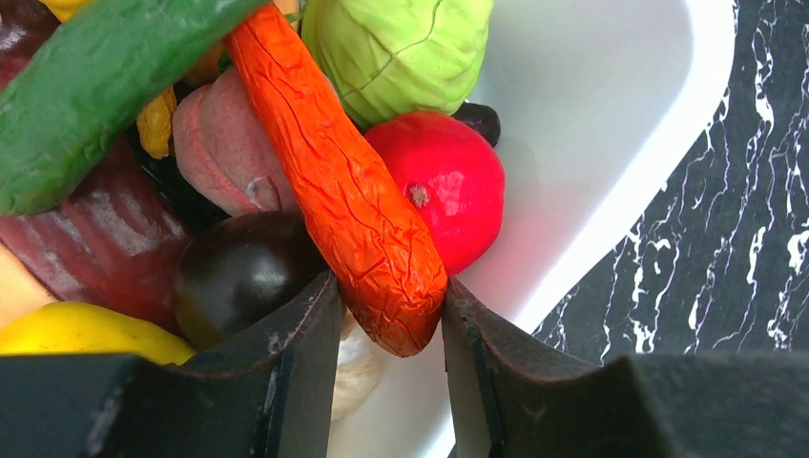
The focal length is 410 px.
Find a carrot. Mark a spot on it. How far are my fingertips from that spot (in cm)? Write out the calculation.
Where the fingertips would meet: pixel (391, 285), depth ≈ 14.9 cm
Carrot: pixel (369, 233), depth ≈ 12.6 cm
Ahead = object depth − fingertip depth = 12.6 − 14.9 = -2.3 cm
Right of the fingertips ≈ -0.6 cm
Down from the fingertips ≈ -1.9 cm
Straight-line distance = √(ahead² + right² + down²) = √((-2.3)² + (-0.6)² + (-1.9)²) = 3.0 cm
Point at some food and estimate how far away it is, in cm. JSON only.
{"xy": [251, 261], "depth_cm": 13.7}
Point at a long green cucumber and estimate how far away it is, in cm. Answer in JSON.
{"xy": [116, 54], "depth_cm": 11.8}
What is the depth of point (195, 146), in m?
0.161
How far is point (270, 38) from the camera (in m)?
0.133
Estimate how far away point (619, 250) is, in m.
0.333
